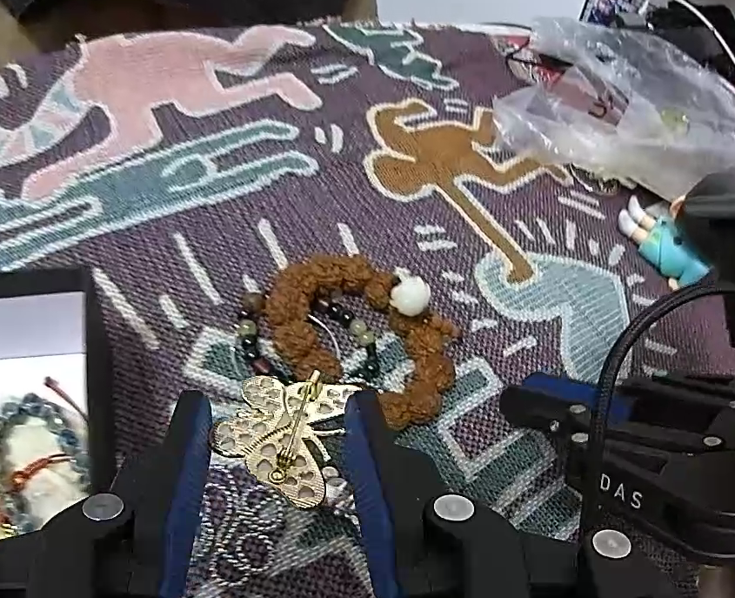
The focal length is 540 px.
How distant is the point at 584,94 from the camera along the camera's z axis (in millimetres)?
407

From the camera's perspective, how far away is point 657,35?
1.350 ft

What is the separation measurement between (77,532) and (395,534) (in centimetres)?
4.9

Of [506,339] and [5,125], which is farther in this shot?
[5,125]

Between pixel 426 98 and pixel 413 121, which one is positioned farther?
pixel 426 98

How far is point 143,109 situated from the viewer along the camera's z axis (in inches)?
13.61

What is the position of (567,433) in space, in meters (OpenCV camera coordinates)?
(0.080, 0.053, 0.197)

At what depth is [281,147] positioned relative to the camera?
347 mm

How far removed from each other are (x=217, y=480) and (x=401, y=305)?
11.1cm

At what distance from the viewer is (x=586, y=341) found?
0.297m

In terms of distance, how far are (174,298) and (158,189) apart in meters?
0.084

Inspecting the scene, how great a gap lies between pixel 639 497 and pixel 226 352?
182 mm

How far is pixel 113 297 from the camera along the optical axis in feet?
0.798

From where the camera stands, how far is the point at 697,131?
14.87 inches

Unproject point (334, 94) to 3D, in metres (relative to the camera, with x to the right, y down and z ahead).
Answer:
(-0.023, -0.163, 0.408)

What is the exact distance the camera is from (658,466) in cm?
15.2

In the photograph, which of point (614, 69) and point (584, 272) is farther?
point (614, 69)
